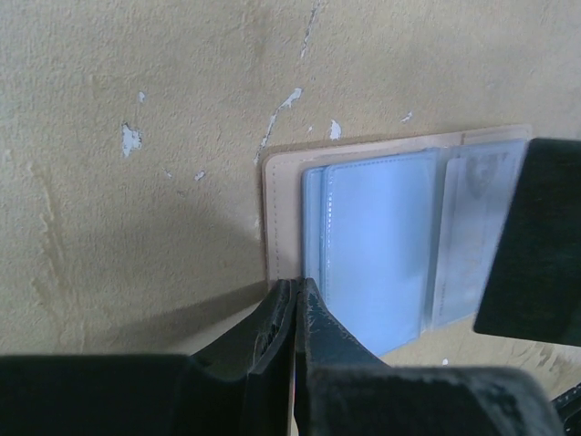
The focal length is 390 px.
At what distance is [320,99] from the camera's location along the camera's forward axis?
0.140m

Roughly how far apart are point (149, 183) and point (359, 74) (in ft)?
0.276

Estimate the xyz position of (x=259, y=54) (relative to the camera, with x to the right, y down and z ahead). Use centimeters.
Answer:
(-1.0, -5.2, 12.5)

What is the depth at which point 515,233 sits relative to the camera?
0.430 feet

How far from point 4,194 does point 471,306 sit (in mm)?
210

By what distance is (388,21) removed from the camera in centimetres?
14.4

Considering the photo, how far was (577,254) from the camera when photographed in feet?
0.423

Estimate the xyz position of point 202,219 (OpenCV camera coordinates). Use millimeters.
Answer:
(-29, 0, 131)

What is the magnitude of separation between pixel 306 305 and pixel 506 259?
0.258 ft

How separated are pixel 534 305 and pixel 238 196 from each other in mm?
118

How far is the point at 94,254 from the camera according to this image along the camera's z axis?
0.389 feet

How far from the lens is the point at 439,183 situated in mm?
174

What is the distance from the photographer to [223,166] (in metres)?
0.130

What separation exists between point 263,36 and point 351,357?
0.099 meters

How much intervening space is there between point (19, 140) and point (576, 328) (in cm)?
19.2

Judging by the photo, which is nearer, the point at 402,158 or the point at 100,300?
the point at 100,300

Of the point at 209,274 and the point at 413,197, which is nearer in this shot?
the point at 209,274

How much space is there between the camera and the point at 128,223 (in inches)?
4.75

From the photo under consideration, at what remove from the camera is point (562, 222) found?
0.411ft

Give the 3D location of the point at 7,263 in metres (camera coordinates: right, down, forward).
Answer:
(-0.075, 0.012, 0.109)

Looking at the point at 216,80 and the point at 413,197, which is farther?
the point at 413,197

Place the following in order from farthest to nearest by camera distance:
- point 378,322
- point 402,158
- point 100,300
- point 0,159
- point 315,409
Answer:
point 378,322 > point 402,158 > point 100,300 > point 0,159 > point 315,409

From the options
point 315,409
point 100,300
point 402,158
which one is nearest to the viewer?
point 315,409
